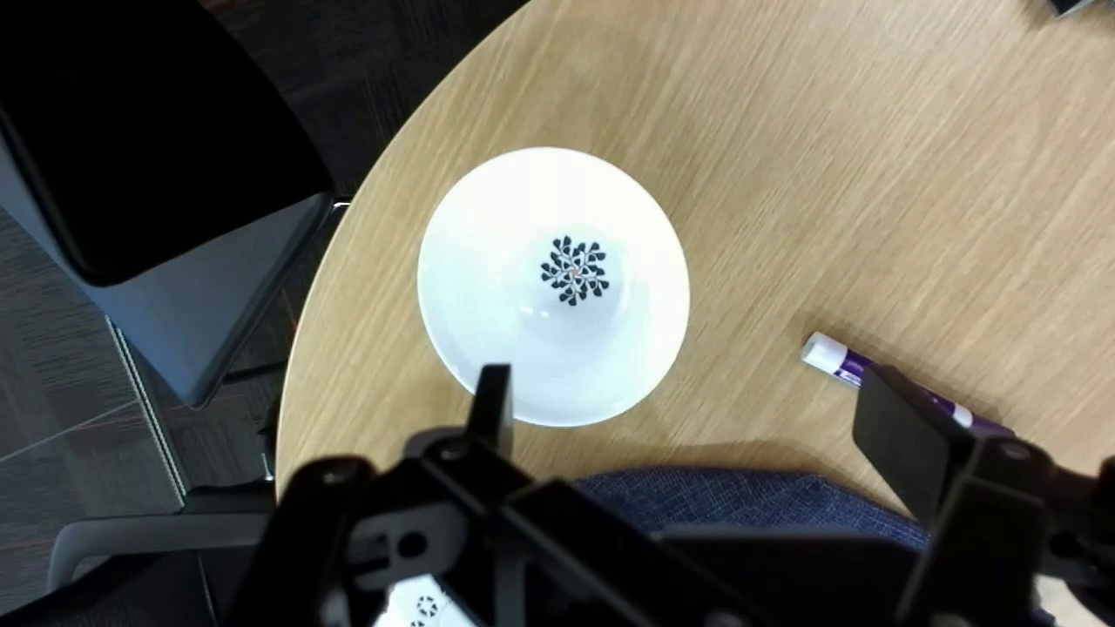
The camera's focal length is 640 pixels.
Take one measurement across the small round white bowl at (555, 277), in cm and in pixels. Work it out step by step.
True size ≈ 14.5 cm
Opposite edges: (432, 217), (676, 354)
Size in the image = √((676 − 432)² + (354 − 217)²) = 280 px
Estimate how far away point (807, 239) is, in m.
0.354
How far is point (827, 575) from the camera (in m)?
0.088
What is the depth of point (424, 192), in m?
0.398
